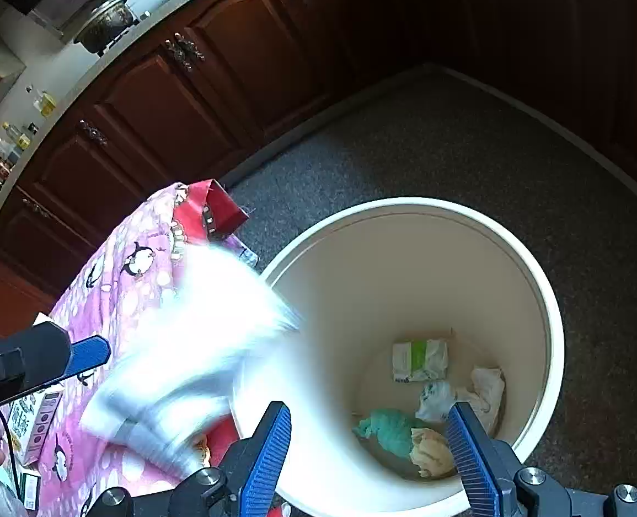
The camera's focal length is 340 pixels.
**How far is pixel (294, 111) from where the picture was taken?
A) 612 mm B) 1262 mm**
B

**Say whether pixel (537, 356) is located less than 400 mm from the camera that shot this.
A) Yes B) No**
A

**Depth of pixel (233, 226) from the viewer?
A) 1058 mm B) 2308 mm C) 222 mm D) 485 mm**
D

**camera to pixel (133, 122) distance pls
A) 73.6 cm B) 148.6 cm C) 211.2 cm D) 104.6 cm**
D

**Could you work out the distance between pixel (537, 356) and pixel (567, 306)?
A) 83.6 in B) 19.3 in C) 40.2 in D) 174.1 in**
B

